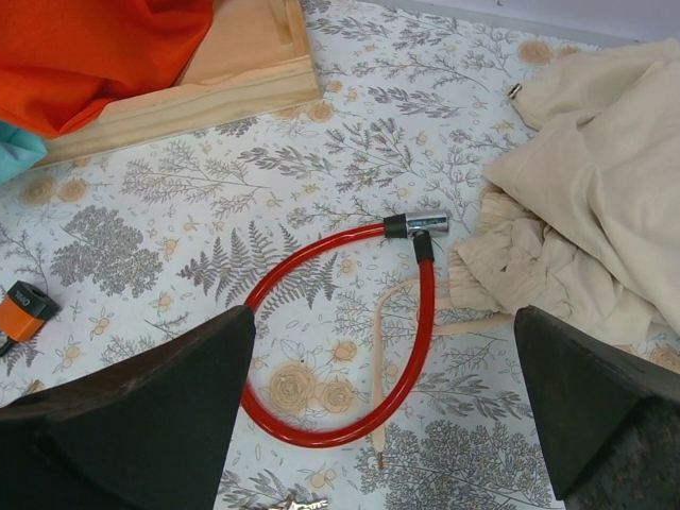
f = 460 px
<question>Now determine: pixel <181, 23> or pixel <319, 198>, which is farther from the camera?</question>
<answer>Of pixel <181, 23> and pixel <319, 198>, the one farther from the camera is pixel <181, 23>.</answer>
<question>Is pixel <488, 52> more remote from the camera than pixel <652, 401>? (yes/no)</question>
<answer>Yes.</answer>
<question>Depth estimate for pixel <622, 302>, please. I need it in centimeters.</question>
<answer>The estimated depth of pixel <622, 302> from the camera is 33.8 centimeters.</answer>
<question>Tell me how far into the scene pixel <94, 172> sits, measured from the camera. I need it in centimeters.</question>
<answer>Seen from the camera, pixel <94, 172> lies at a depth of 53.5 centimeters.</answer>
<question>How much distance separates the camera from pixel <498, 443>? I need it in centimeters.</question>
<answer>Pixel <498, 443> appears at a camera distance of 35.8 centimeters.</answer>
